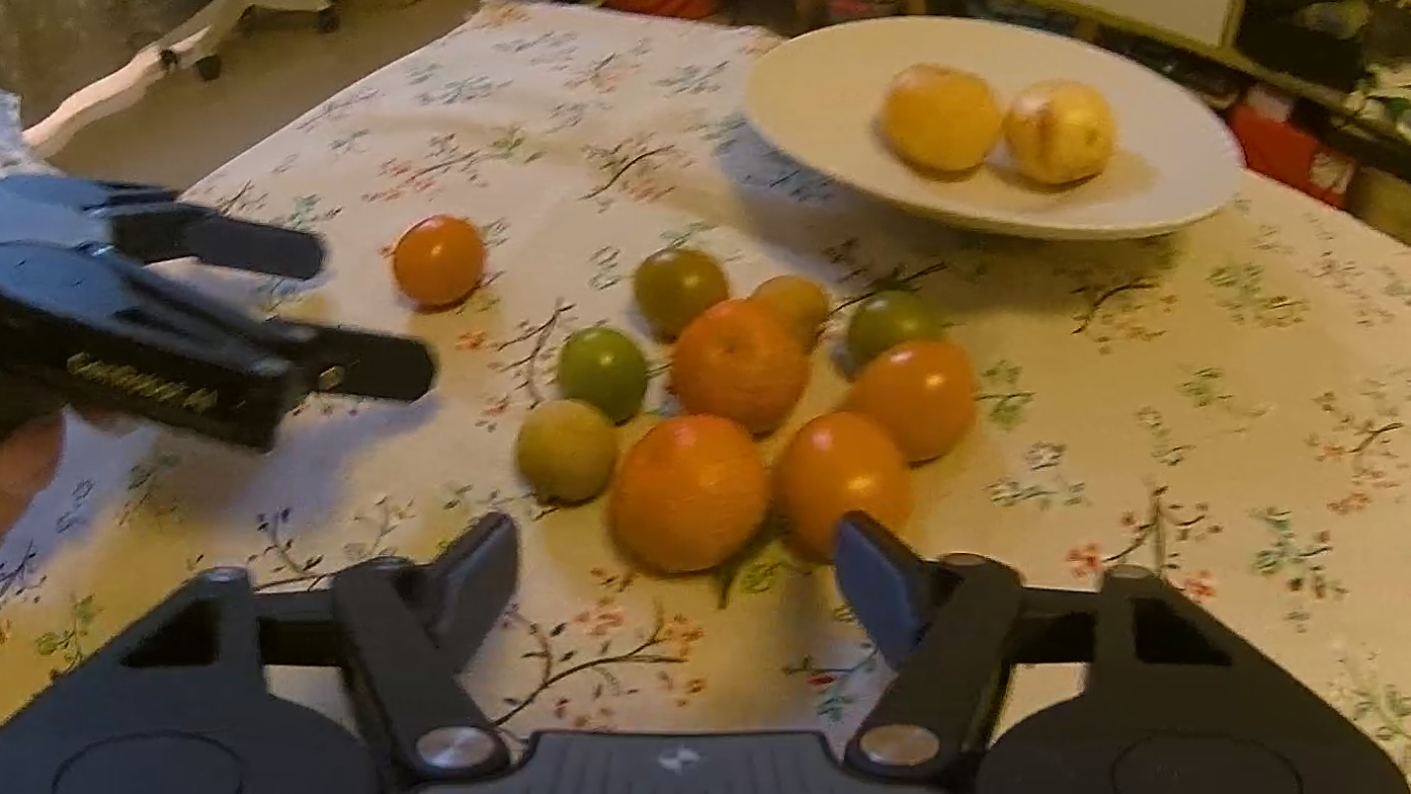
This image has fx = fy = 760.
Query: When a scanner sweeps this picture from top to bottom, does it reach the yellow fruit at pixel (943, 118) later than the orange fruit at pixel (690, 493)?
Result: No.
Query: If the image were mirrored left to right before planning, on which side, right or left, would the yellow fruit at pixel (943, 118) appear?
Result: Left.
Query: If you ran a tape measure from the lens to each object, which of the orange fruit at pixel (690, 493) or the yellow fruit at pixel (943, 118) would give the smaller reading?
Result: The orange fruit.
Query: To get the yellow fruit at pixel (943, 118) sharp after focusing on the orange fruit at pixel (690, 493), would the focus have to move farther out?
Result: Yes.
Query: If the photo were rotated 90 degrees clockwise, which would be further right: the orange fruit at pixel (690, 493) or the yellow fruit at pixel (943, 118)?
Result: The yellow fruit.
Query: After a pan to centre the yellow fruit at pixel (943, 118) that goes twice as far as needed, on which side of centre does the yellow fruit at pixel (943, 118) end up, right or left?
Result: Left.
